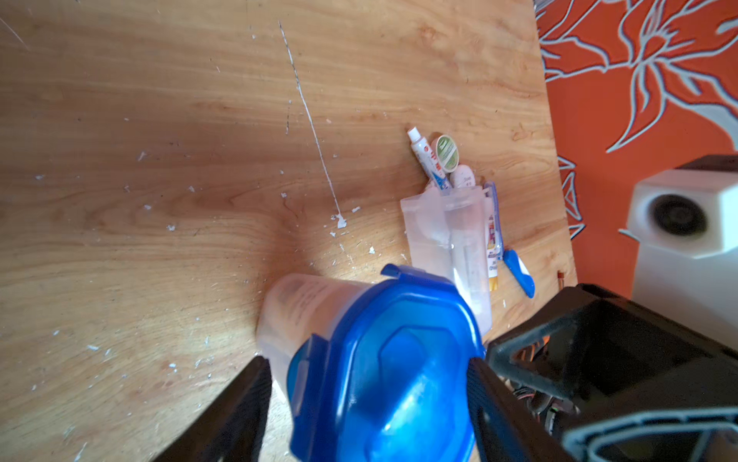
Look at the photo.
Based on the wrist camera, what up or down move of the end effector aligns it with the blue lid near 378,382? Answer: Down 0.5 cm.
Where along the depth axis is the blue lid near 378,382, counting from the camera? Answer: 9.7 cm.
